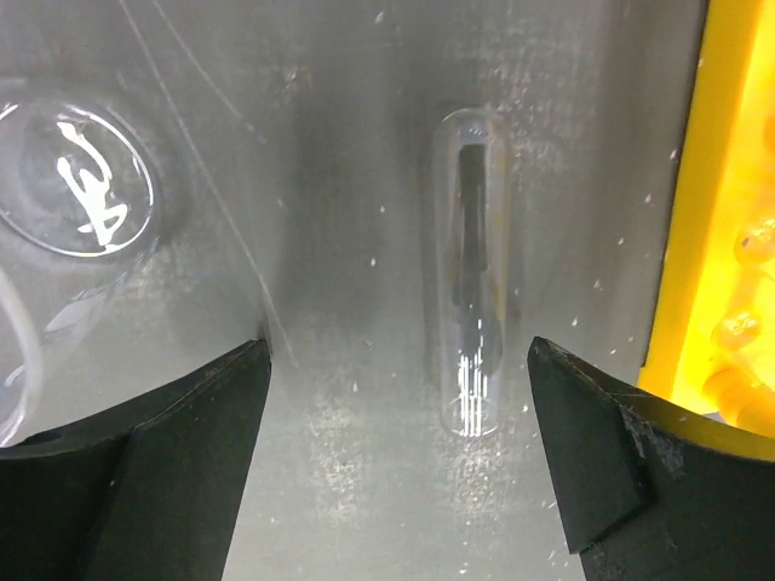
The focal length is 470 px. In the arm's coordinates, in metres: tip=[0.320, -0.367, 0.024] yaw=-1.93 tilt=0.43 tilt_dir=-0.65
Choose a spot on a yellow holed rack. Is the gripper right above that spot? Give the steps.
Yellow holed rack: at (728, 218)
Spot straight below the gripper: (394, 341)
Gap right in the picture ~ 0.088 m
Gap up in the picture ~ 0.044 m
Picture right, in the arm's axes = (cos(yaw), sin(yaw)) = (cos(-1.93), sin(-1.93)) = (-0.352, -0.936)
Picture up, in the arm's axes = (-sin(yaw), cos(yaw)) = (0.936, -0.352)
Move = gap right * picture right + gap up * picture up = 0.088 * (-0.352, -0.936) + 0.044 * (0.936, -0.352) = (0.010, -0.098) m
New position = tip + move = (0.320, -0.367) + (0.010, -0.098) = (0.330, -0.465) m
Length of the move = sqrt(0.010**2 + (-0.098)**2) = 0.099 m
Lined up (within 0.02 m)? 0.099 >= 0.02, so no
